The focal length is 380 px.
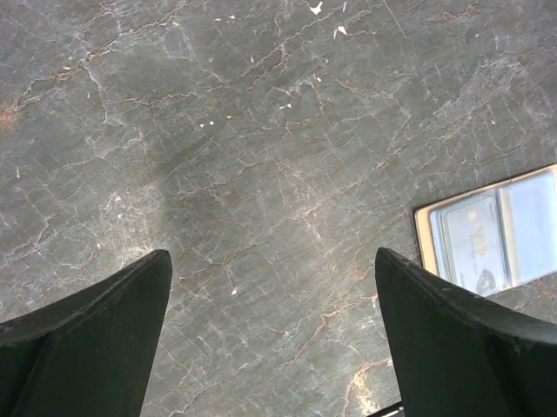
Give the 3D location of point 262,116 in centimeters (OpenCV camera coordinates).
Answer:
(-1.2, -7.0, 28.7)

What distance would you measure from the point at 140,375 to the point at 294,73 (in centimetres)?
23.9

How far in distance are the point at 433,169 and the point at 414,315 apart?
0.816 feet

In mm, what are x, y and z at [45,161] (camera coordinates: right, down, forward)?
(-161, -33, 257)

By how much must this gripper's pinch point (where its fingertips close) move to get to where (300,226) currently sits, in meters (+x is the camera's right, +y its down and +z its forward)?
(0.021, -0.005, 0.156)

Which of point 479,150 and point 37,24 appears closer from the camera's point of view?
point 37,24

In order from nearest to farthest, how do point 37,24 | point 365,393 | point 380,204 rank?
1. point 37,24
2. point 380,204
3. point 365,393

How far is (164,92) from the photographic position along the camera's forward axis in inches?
10.57

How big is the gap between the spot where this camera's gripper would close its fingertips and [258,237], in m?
0.150

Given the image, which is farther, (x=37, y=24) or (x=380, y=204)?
(x=380, y=204)

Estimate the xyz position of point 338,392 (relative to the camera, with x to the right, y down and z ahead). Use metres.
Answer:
(0.054, 0.165, 0.335)

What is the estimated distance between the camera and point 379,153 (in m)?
0.313

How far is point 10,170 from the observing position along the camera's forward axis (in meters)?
0.253

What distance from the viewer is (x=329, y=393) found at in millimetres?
333

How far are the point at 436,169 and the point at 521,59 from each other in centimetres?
12.6

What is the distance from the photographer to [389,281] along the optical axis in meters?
0.129

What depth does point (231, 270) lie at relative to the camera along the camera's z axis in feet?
0.976

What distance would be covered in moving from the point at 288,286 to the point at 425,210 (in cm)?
13.4

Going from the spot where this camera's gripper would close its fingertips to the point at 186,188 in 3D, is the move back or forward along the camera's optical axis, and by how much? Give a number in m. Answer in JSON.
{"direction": "forward", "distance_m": 0.132}

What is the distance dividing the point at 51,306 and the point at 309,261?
0.779 feet

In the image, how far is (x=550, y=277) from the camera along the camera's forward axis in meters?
0.372

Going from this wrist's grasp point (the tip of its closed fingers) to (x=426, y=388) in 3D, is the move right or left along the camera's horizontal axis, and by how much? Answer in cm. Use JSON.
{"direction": "right", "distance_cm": 4.2}

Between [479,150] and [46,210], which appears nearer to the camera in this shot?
[46,210]

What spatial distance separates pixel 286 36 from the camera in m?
0.283

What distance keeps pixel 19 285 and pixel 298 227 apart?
0.683 ft

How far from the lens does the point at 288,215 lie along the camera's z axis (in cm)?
30.2

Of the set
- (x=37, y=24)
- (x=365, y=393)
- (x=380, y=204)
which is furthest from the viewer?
(x=365, y=393)
